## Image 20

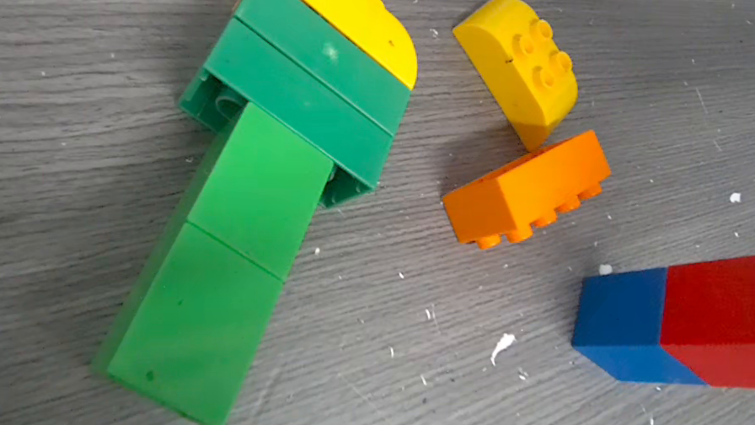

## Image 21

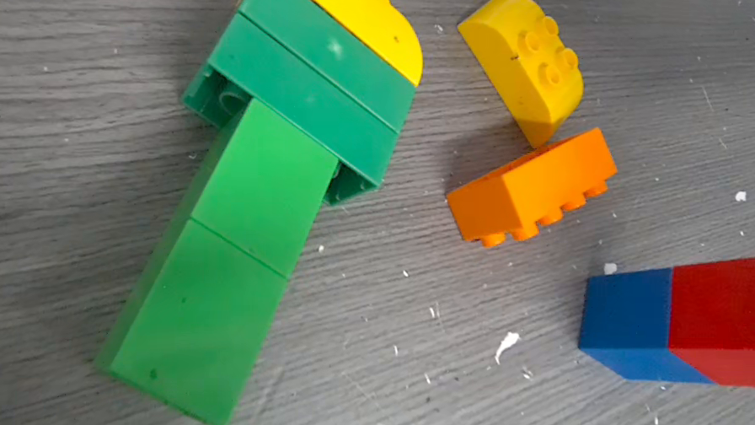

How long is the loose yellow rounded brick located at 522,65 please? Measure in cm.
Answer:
5.8 cm.
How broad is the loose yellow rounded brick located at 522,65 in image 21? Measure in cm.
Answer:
3.4 cm.
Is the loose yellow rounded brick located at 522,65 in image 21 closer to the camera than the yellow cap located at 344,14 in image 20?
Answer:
No.
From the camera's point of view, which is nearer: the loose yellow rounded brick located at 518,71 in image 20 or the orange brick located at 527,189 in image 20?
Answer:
The orange brick.
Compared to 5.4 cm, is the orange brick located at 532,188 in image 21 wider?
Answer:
No.
